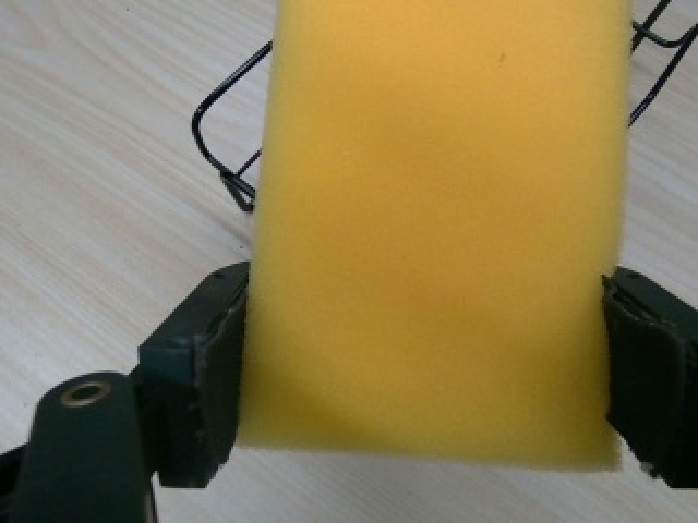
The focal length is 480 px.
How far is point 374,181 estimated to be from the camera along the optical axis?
0.087 metres

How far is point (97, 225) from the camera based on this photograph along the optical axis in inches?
9.73

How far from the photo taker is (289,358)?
0.284 feet

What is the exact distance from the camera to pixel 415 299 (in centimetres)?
8.6

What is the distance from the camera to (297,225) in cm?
8.8

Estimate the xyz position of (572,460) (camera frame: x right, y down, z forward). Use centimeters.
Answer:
(4.1, 3.6, 8.4)

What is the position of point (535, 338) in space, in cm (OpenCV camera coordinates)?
(3.4, 1.4, 8.4)

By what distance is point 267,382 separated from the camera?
8.7 cm

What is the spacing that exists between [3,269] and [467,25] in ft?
0.819

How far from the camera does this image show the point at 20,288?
0.238 m

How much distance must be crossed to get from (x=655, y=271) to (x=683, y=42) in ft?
0.355

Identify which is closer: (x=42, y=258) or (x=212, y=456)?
(x=212, y=456)

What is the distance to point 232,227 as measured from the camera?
244 millimetres

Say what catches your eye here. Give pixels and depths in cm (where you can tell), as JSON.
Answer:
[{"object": "sponge", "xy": [435, 229], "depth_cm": 8.6}, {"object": "basket wire", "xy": [227, 177]}]

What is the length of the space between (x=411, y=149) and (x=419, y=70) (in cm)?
1.5

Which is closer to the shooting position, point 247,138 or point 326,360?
point 326,360

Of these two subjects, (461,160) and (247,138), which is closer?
(461,160)

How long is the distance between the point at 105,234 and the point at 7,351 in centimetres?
6.8
